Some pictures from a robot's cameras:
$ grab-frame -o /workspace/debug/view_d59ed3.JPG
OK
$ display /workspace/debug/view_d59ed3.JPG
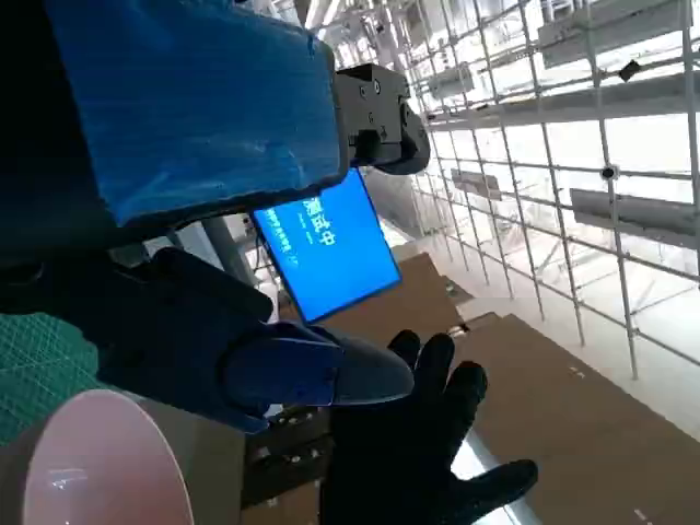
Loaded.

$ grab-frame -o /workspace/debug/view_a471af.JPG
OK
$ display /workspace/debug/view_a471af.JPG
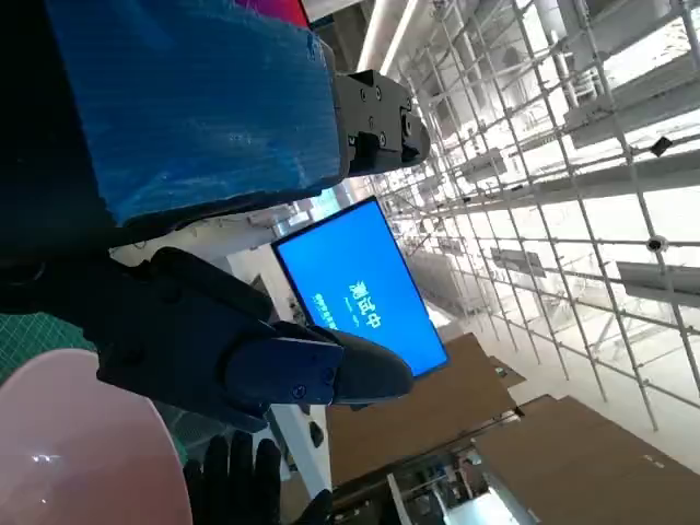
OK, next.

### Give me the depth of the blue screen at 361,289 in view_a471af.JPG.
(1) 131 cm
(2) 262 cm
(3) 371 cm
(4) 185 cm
1

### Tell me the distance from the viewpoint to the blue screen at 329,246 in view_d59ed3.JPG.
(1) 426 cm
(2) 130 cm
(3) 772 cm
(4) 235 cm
2

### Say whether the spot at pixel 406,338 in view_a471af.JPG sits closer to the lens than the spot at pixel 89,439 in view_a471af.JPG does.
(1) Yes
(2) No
2

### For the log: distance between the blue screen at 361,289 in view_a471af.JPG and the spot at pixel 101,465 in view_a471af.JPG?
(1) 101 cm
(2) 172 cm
1

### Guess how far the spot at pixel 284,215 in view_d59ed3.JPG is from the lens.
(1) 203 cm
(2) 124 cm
2

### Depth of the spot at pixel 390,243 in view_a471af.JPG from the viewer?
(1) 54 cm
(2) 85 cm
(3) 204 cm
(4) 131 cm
4

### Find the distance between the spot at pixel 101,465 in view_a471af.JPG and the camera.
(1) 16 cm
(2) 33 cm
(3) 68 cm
2

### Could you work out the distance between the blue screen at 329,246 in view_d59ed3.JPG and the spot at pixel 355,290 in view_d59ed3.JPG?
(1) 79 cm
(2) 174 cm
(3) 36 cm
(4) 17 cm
4

